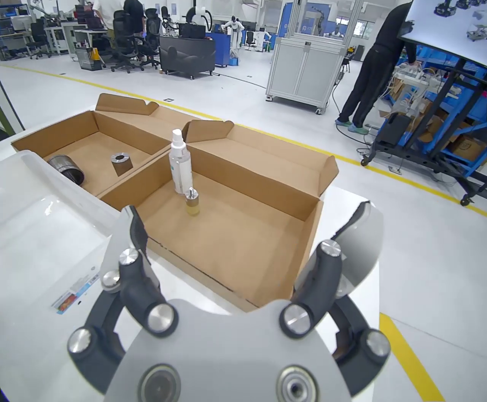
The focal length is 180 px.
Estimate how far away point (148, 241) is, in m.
0.283
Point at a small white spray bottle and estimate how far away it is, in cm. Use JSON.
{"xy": [180, 157], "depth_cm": 33.4}
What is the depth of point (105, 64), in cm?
352.4
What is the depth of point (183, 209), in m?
0.372
